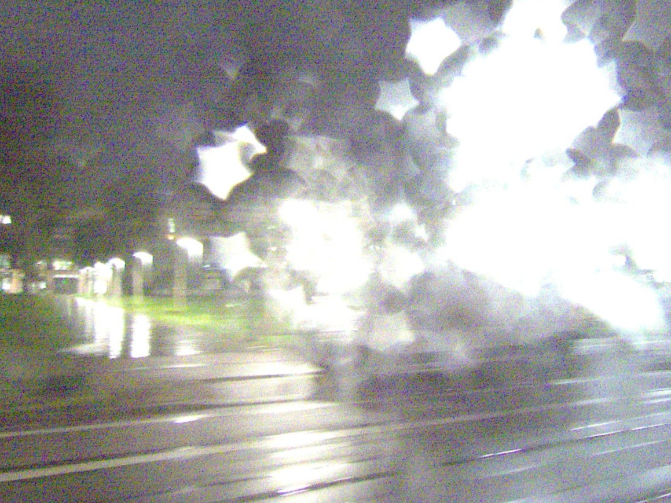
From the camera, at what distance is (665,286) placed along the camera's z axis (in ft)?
88.5

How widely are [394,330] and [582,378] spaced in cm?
344

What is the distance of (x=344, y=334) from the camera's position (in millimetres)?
9473

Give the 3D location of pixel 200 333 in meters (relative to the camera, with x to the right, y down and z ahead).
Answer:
(-3.98, 2.33, 16.72)

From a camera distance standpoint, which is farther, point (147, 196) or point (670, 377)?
point (147, 196)

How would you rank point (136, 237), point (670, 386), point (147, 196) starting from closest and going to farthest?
point (670, 386)
point (147, 196)
point (136, 237)

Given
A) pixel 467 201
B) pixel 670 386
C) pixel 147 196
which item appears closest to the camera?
pixel 670 386

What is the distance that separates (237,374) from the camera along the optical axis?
33.3 ft

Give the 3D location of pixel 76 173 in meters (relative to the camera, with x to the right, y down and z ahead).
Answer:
(-3.57, -1.02, 7.98)

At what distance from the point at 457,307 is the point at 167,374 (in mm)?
5306

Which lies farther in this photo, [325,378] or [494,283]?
[494,283]

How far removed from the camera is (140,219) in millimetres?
37054

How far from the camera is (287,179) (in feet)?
58.0

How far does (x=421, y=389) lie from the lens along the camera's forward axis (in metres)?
9.16

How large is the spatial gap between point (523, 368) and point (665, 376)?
252cm

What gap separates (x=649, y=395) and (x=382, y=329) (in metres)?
4.15

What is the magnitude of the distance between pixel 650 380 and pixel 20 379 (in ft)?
33.4

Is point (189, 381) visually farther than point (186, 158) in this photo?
No

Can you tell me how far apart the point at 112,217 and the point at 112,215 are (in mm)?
122

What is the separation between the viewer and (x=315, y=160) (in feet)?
57.7

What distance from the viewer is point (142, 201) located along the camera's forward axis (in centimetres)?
3235

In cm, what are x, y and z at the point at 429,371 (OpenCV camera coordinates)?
(185, 228, 1113)

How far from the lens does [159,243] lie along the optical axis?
3873 cm
